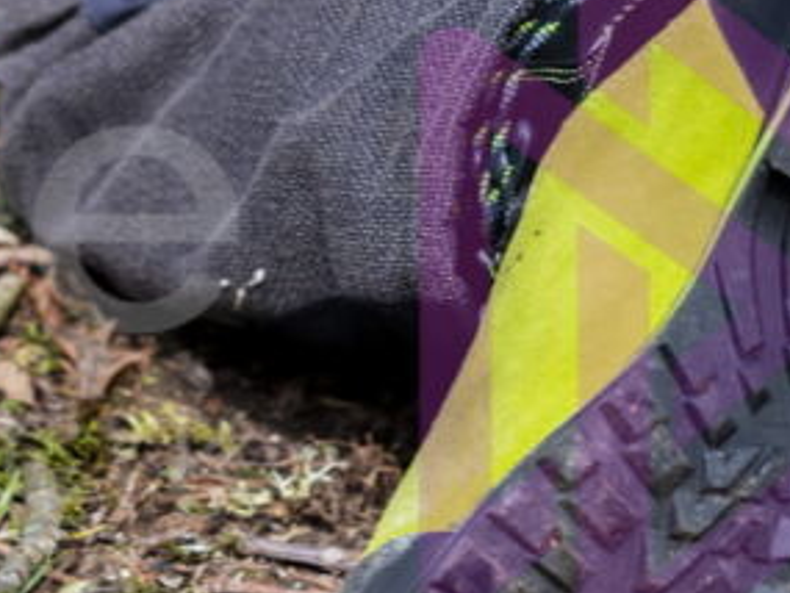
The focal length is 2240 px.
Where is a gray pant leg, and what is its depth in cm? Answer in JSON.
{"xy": [259, 117], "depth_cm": 64.1}
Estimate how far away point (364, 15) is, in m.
0.62
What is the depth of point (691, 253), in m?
0.52
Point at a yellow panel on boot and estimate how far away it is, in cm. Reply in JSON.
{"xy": [589, 264], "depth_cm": 52.5}
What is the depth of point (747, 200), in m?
0.51
